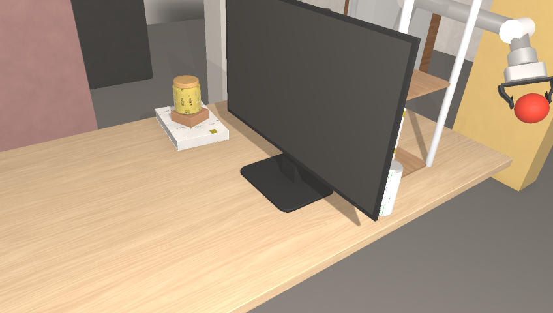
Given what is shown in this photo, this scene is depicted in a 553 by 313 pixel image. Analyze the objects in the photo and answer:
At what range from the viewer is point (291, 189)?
1.01m

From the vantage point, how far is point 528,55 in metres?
1.07

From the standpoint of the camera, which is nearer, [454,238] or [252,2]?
[252,2]

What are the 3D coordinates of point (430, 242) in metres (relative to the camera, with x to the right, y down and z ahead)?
(0.754, 0.421, 1.954)

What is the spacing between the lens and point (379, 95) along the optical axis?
70.7 centimetres

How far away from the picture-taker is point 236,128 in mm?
1296

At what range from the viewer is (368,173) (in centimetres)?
78.6

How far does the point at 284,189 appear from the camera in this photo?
101.2cm

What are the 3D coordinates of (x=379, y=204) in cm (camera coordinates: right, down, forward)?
(20.5, 9.5, 78.8)

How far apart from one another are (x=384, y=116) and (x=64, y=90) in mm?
1391

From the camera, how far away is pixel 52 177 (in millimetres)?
1027

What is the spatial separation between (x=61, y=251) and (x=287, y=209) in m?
0.49

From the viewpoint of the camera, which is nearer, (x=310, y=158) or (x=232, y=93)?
(x=310, y=158)

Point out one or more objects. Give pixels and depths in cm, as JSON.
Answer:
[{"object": "book", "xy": [192, 134], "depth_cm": 118.5}, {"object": "jar", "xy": [186, 94], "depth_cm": 118.1}, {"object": "monitor", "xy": [317, 99], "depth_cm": 84.8}]

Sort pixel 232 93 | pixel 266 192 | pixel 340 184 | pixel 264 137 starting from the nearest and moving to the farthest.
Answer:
pixel 340 184 < pixel 266 192 < pixel 264 137 < pixel 232 93

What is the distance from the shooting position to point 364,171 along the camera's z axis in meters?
0.79

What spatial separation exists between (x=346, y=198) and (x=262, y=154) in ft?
1.23

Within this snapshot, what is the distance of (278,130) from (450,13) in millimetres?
659
